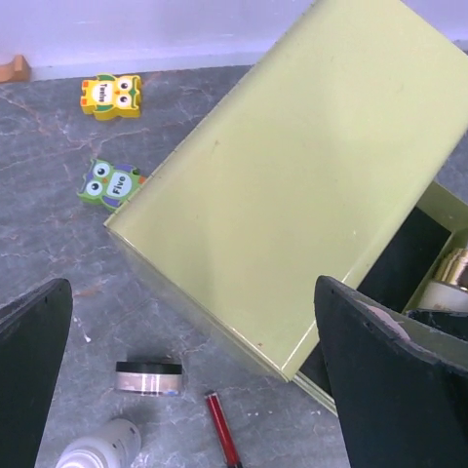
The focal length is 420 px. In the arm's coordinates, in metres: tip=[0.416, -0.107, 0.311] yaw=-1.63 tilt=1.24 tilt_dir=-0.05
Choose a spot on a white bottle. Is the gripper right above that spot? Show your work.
White bottle: pixel (108, 448)
Spot straight below the gripper: (198, 355)
Offset right in the picture ≈ -0.062 m
Offset up in the picture ≈ -0.072 m
Picture right, in the arm's axes = (cos(yaw), sin(yaw)) = (cos(-1.63), sin(-1.63)) = (-0.059, -0.998)
Picture up, in the arm's axes = (-sin(yaw), cos(yaw)) = (0.998, -0.059)
Move = offset right × picture right + offset up × picture up = -0.062 × (-0.059, -0.998) + (-0.072) × (0.998, -0.059) = (-0.068, 0.066) m
New position = tip + move = (0.416, -0.107) + (-0.068, 0.066) = (0.348, -0.041) m
Distance to move = √((-0.068)² + 0.066²) = 0.095 m
Lined up (within 0.02 m)? 0.095 ≥ 0.02, so no
